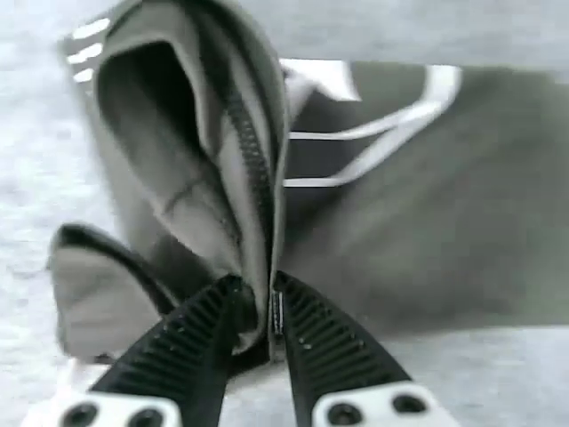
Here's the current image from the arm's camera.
* **the spot at 207,330 distance from viewpoint:** 98 millimetres
* **depth reading for the spot at 53,294:** 187 millimetres
* **the spot at 47,92 depth:** 163 millimetres
* **the spot at 56,170 ↔ the spot at 47,92 distance:** 32 millimetres
* **front-most of the spot at 476,398, the spot at 56,170:** the spot at 56,170
* **the spot at 450,400 depth value:** 209 millimetres
